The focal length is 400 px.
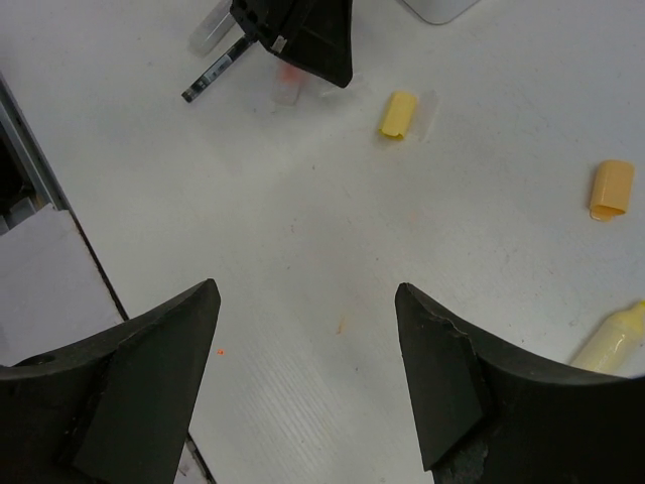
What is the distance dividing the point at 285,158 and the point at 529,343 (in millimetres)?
244

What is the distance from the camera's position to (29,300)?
0.342 metres

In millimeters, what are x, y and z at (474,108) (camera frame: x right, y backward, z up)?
(130, -337, 120)

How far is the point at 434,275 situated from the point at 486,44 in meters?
0.215

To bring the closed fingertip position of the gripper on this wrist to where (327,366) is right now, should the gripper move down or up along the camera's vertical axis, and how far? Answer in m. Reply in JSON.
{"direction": "down", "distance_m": 0.074}

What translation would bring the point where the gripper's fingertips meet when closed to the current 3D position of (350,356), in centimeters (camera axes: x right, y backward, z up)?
(2.7, -15.2, -6.6)

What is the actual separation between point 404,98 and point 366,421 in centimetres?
25.9

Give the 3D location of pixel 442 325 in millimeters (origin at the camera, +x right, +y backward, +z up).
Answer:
(31, -101, -20)

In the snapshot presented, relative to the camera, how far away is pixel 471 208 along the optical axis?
317 mm

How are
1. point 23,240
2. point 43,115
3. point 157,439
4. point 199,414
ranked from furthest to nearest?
point 43,115
point 23,240
point 199,414
point 157,439

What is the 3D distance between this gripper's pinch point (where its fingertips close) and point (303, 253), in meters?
0.176

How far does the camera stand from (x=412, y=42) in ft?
1.175

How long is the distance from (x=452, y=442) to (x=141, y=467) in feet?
0.231

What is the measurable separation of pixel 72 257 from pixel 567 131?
1.436 ft

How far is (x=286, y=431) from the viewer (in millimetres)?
295

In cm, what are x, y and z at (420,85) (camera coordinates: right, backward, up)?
(8.7, -34.7, 14.4)

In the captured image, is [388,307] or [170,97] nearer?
[388,307]

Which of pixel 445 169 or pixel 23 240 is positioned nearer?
pixel 445 169

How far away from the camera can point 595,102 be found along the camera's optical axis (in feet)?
1.067

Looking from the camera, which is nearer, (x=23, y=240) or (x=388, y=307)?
(x=388, y=307)

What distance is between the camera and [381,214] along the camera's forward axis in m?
0.324

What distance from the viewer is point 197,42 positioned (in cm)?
38.0

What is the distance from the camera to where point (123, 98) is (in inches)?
15.00

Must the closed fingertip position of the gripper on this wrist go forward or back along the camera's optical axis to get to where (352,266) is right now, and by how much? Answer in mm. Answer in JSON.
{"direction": "forward", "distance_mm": 168}

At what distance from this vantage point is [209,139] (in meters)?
0.359

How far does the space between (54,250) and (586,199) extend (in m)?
0.452

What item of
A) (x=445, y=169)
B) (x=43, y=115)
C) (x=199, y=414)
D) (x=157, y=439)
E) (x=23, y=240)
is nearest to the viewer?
(x=157, y=439)
